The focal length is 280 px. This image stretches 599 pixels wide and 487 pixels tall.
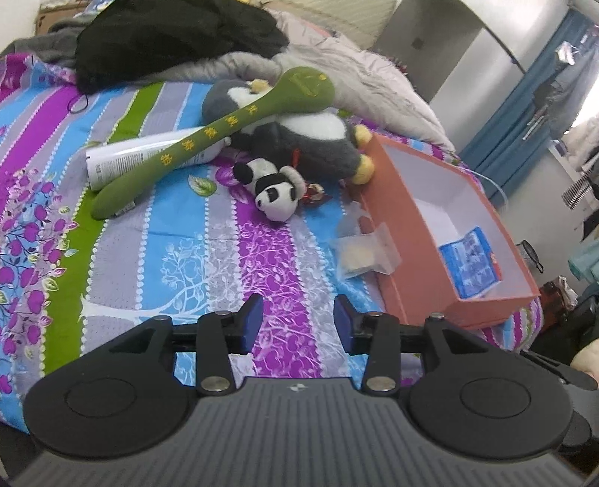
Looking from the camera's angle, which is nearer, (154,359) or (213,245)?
(154,359)

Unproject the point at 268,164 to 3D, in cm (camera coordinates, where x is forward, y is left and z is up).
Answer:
(40.6, 4.6, 10.7)

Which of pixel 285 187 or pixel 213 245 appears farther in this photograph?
pixel 285 187

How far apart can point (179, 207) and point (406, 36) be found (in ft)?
7.306

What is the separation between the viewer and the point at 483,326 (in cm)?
42.2

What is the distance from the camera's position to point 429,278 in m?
0.318

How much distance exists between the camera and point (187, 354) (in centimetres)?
24.5

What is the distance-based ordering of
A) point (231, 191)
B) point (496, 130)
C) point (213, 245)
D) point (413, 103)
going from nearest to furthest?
point (213, 245), point (231, 191), point (413, 103), point (496, 130)

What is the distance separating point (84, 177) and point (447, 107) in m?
2.252

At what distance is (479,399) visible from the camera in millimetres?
46

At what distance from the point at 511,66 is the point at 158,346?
262.1 cm

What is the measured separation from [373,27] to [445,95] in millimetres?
733

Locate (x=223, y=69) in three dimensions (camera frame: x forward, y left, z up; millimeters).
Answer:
(536, 169, 376)

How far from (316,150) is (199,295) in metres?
0.277

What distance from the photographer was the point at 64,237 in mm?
244

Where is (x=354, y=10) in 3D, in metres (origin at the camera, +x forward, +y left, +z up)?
(1.449, -0.386, 1.566)

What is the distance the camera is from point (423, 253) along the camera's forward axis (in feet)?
1.101

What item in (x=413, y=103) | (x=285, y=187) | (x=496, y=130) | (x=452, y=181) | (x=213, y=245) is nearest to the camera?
(x=213, y=245)

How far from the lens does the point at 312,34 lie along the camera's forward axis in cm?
97.0

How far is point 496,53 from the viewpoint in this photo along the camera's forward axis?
4.431ft

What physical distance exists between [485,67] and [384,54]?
2.646ft

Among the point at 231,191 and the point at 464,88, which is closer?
the point at 231,191

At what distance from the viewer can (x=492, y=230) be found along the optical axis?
0.509 m
